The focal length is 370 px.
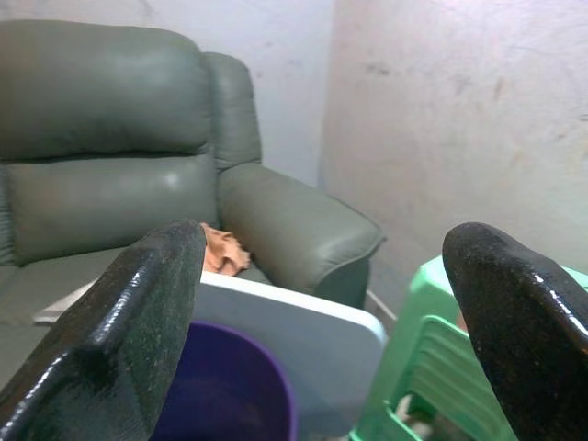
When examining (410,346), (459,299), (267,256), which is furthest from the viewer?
(267,256)

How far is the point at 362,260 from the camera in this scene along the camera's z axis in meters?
0.81

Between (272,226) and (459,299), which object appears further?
(272,226)

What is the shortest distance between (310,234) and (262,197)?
7.67 inches

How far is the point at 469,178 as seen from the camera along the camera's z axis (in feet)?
3.02

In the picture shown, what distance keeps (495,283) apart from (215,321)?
0.46 m

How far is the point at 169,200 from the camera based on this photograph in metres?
1.01

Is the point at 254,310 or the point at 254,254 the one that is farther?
the point at 254,254

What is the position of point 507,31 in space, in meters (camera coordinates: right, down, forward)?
(0.465, -0.397, 0.805)

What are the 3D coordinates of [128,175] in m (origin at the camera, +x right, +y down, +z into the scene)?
(-0.437, -0.104, 0.987)

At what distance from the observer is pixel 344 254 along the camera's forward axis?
0.80m

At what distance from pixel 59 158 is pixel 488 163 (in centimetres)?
106.5

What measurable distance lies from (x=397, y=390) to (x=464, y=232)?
0.72 m

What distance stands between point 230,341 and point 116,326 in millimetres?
440

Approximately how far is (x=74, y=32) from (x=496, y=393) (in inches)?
46.05

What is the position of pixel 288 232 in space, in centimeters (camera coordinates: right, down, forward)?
(-1.1, 4.0, 84.9)

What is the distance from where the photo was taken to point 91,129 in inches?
37.21

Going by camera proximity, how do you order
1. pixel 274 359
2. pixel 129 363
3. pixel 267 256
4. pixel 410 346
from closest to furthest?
1. pixel 129 363
2. pixel 274 359
3. pixel 410 346
4. pixel 267 256

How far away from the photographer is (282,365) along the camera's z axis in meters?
0.49

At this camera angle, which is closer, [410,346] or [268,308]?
[268,308]

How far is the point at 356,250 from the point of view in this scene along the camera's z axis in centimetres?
80.5

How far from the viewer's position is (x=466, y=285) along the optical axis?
0.09 meters

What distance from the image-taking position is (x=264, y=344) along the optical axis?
49.1cm
